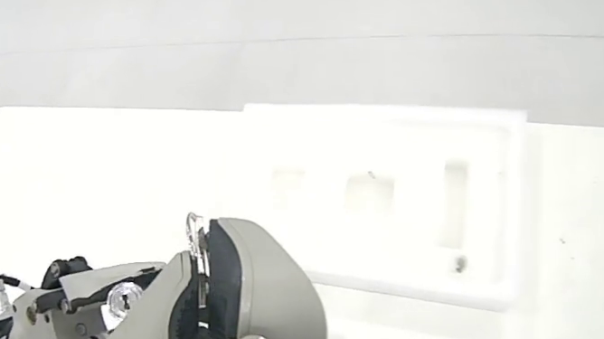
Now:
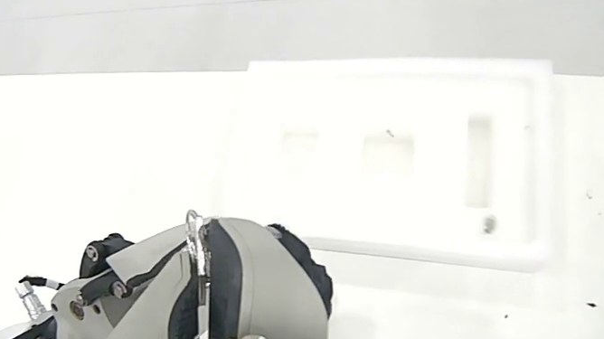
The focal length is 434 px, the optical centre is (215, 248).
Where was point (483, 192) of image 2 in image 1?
[457, 233]
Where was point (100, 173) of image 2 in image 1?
[106, 200]
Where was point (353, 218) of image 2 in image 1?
[333, 252]
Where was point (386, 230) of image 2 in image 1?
[363, 266]
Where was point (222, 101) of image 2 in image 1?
[221, 139]
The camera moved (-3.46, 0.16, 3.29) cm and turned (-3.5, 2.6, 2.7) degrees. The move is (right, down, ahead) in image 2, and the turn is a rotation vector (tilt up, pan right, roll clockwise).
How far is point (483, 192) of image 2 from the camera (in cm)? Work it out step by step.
Match in image 1: (457, 233)
Lens distortion: too large to triangulate
Depth ~ 40.5 cm
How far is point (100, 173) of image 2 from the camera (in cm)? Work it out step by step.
Match in image 1: (106, 200)
Lens distortion: small
Without the rotation = (106, 200) rotated by (3.5, -2.6, -2.7) degrees = (81, 178)
Parallax in x = 81 - 100 = -19 px
Pixels from centre = 81 - 215 = -134 px
Depth = (focal length * move right - pixels from centre * move ahead) / parallax = (434 * (-3.46) - (-134) * 3.29) / (-19) = (-1501.64 - (-440.86)) / (-19) = -1060.78 / (-19) = 55.8 cm
